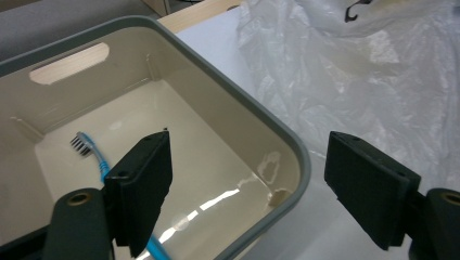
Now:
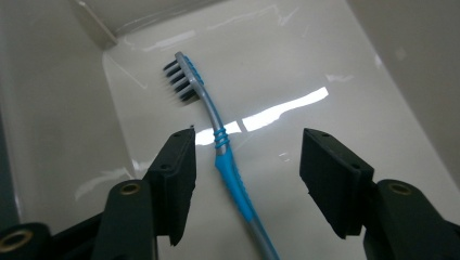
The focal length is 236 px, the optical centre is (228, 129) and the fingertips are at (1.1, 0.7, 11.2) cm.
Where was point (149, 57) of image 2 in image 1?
[62, 140]
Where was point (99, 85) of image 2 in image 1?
[30, 159]
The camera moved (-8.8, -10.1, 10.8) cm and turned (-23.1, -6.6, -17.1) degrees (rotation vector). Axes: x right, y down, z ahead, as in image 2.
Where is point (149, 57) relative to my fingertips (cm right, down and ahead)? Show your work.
Match in image 1: (62, 140)
Lens distortion: small
With the camera's turn undone = (62, 140) rotated by (23.1, 6.6, 17.1) degrees = (103, -4)
Shift in y = -4 − 57 = -61 px
Pixels from centre = -4 − 129 = -133 px
Depth = (focal length × move down − pixels from centre × move ahead) / shift = (236 × (-10.1) − (-133) × 10.8) / (-61) = (-2383.6 − (-1436.4)) / (-61) = -947.2 / (-61) = 15.5 cm
Right of the camera = (x − centre x) × depth / focal length = (149 − 228) × 15.5 / 236 = -5.2 cm
Down from the camera = (y − centre y) × depth / focal length = (57 − 129) × 15.5 / 236 = -4.7 cm
Offset = (right, down, depth) − fingertips = (-5.2, -4.7, 15.5) − (1.1, 0.7, 11.2) = (-6.3, -5.4, 4.3) cm
Between the fingers? no
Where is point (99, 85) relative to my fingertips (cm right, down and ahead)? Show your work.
Match in image 1: (30, 159)
Lens distortion: small
With the camera's turn undone = (30, 159) rotated by (23.1, 6.6, 17.1) degrees = (73, 8)
Shift in y = 8 − 85 = -77 px
Pixels from centre = 8 − 129 = -121 px
Depth = (focal length × move down − pixels from centre × move ahead) / shift = (236 × (-10.1) − (-121) × 10.8) / (-77) = (-2383.6 − (-1306.8)) / (-77) = -1076.8 / (-77) = 14.0 cm
Right of the camera ≈ -7.8 cm
Down from the camera ≈ -2.7 cm
Offset = (right, down, depth) − fingertips = (-7.8, -2.7, 14.0) − (1.1, 0.7, 11.2) = (-8.9, -3.4, 2.8) cm
Between the fingers? no
